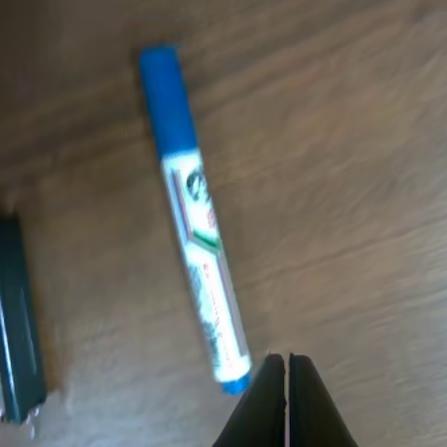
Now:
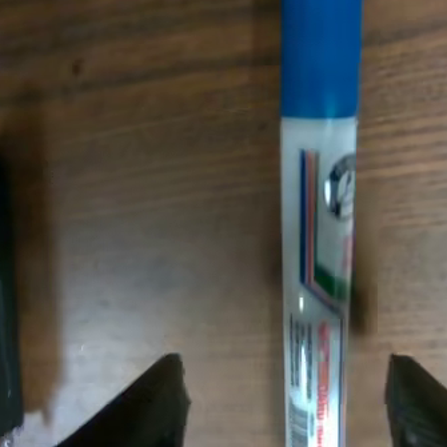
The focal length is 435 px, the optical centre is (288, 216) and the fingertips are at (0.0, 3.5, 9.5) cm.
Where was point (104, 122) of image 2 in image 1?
[74, 185]
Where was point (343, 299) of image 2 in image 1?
[213, 245]
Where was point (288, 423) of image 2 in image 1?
[206, 339]
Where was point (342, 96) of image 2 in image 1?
[185, 138]
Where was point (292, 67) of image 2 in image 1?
[159, 128]
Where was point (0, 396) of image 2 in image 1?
[29, 373]
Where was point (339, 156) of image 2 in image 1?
[191, 169]
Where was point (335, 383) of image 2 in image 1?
[219, 286]
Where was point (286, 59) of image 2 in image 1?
[155, 125]
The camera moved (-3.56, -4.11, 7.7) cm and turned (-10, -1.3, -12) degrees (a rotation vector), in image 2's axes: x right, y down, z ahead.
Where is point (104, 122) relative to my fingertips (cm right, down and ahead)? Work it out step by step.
In image 1: (74, 185)
Lens distortion: small
Without the rotation = (74, 185) rotated by (10, 1.3, 12) degrees = (98, 64)
Disparity in y = 64 − 122 = -58 px
Pixels from centre = 64 − 216 = -152 px
Depth = (focal length × move down − pixels from centre × move ahead) / disparity = (435 × (-4.11) − (-152) × 7.7) / (-58) = (-1787.85 − (-1170.4)) / (-58) = -617.45 / (-58) = 10.6 cm
Right of the camera = (x − centre x) × depth / focal length = (104 − 288) × 10.6 / 435 = -4.5 cm
Down from the camera = (y − centre y) × depth / focal length = (122 − 216) × 10.6 / 435 = -2.3 cm
Offset = (right, down, depth) − fingertips = (-4.5, -2.3, 10.6) − (0.0, 3.5, 9.5) = (-4.5, -5.8, 1.1) cm
If I closed now, would that point be between the fingertips? no
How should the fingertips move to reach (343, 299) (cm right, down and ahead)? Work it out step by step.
In image 1: (213, 245)
Lens distortion: small
Without the rotation = (213, 245) rotated by (10, 1.3, 12) degrees = (226, 154)
Disparity in y = 154 − 299 = -145 px
Pixels from centre = 154 − 216 = -62 px
Depth = (focal length × move down − pixels from centre × move ahead) / disparity = (435 × (-4.11) − (-62) × 7.7) / (-145) = (-1787.85 − (-477.4)) / (-145) = -1310.45 / (-145) = 9.0 cm
Right of the camera = (x − centre x) × depth / focal length = (343 − 288) × 9.0 / 435 = 1.1 cm
Down from the camera = (y − centre y) × depth / focal length = (299 − 216) × 9.0 / 435 = 1.7 cm
Offset = (right, down, depth) − fingertips = (1.1, 1.7, 9.0) − (0.0, 3.5, 9.5) = (1.1, -1.8, -0.5) cm
If I closed now, would that point be between the fingertips? maybe
